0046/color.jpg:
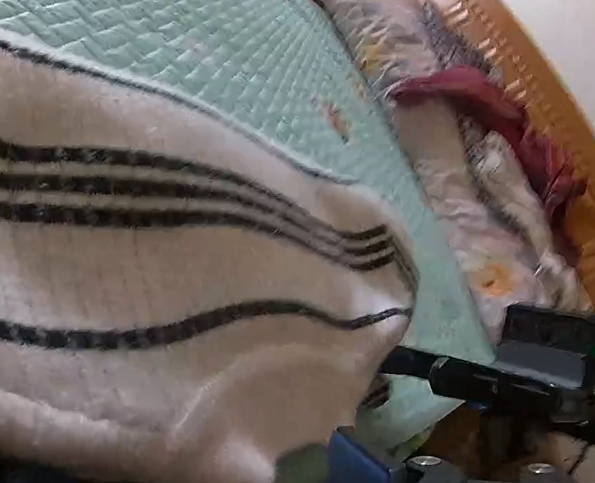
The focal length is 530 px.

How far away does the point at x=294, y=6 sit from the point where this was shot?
I'd estimate 1.019 meters.
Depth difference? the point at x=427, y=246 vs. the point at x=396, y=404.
0.391 meters farther.
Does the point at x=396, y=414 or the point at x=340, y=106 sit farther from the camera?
The point at x=340, y=106 is the farther one.
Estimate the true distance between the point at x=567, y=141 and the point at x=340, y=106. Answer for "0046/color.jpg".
The distance is about 1.019 meters.
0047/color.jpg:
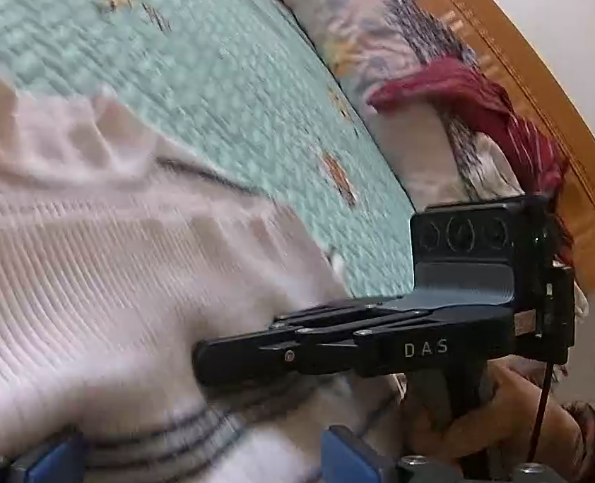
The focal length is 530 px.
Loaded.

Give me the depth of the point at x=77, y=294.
It's 0.169 meters away.
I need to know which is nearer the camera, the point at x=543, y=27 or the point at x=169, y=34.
That would be the point at x=169, y=34.
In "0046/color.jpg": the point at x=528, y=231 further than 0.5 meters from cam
yep
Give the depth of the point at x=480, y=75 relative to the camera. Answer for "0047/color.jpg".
It's about 1.169 meters away.
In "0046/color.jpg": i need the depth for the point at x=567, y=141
1.470 meters.
